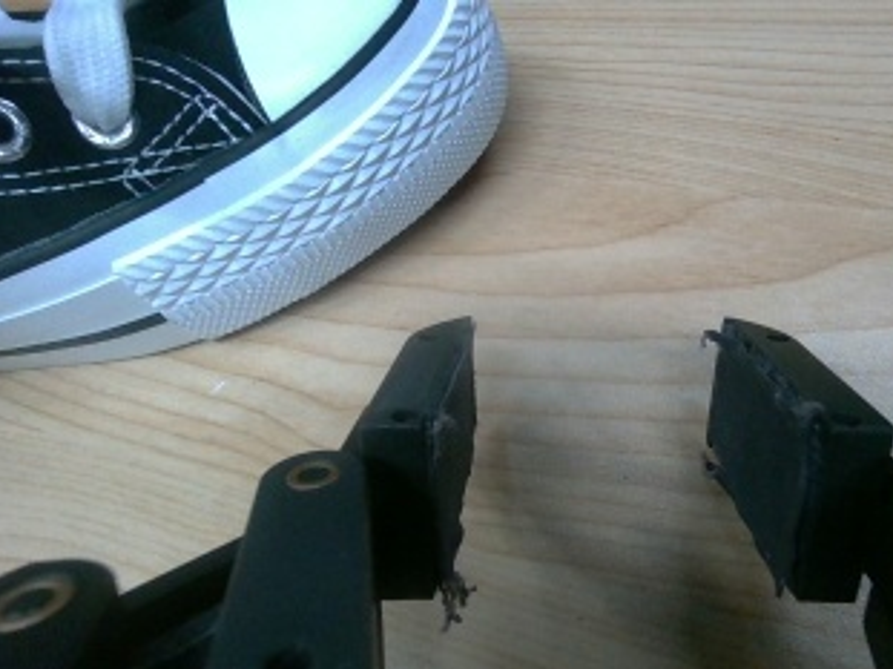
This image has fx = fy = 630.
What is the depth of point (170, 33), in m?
0.109
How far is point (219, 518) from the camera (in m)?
0.114
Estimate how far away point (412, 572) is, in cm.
7.5
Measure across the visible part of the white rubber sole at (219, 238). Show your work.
Real span ≈ 12.5 cm
Endpoints: (9, 369), (504, 61)
Span in the image = √((504 − 9)² + (369 − 61)²) = 583 px
